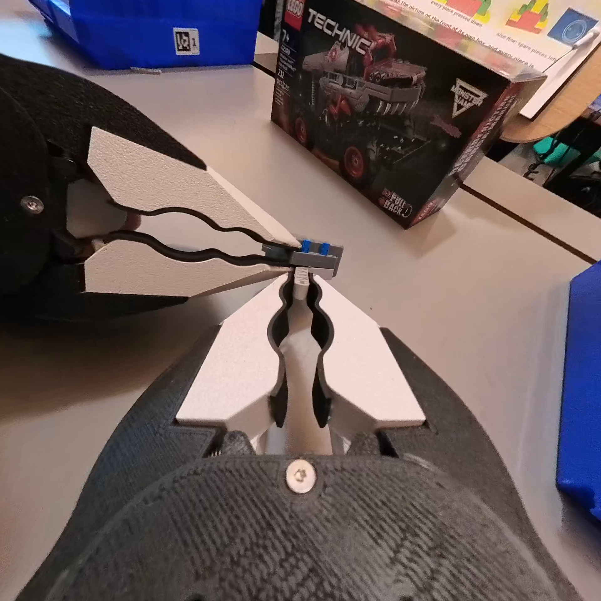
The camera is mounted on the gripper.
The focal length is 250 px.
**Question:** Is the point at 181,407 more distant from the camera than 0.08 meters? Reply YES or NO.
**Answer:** NO

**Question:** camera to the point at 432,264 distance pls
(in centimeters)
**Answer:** 27.3

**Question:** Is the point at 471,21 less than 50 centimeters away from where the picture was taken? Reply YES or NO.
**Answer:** YES

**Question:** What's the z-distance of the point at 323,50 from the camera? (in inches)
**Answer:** 10.6

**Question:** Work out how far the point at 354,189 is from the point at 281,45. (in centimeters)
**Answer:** 19.0

